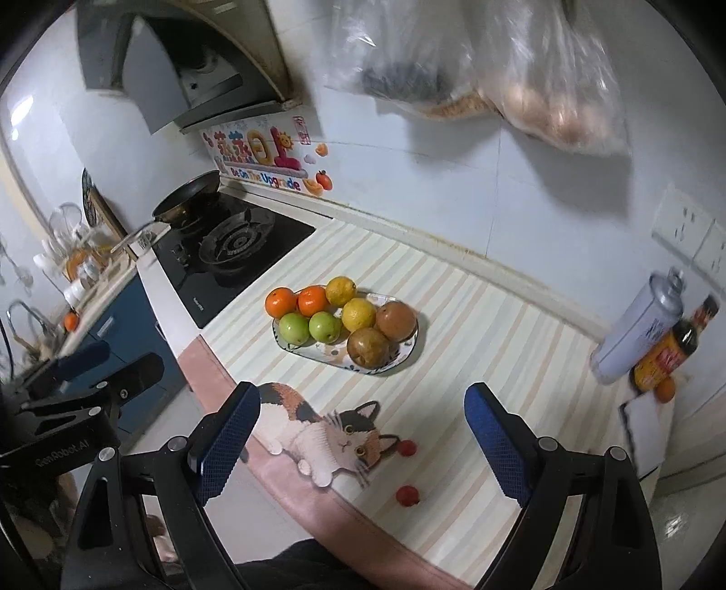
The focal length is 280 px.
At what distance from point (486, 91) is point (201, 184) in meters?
1.09

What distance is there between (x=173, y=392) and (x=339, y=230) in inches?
55.45

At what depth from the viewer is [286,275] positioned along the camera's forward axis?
0.64 meters

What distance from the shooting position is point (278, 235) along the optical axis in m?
0.75

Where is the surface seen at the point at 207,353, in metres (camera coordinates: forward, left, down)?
(0.544, 0.334, 0.098)

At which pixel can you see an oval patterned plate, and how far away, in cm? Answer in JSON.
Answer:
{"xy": [399, 357], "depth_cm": 44.7}

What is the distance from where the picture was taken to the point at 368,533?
0.30 m

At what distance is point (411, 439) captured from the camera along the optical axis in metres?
0.38

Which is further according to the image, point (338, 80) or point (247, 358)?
point (247, 358)

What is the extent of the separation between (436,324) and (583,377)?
0.982 ft

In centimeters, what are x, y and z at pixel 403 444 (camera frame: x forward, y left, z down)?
(36.5, -6.1, 19.5)

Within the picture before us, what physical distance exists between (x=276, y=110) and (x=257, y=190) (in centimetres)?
53.6

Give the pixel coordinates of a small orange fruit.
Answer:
(666, 390)

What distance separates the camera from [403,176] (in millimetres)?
499

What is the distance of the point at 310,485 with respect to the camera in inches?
14.10

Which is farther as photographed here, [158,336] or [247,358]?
[158,336]

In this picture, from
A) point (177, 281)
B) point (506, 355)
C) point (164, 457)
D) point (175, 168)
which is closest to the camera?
point (164, 457)

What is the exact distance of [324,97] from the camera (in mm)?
451

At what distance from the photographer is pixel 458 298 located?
1.696 ft
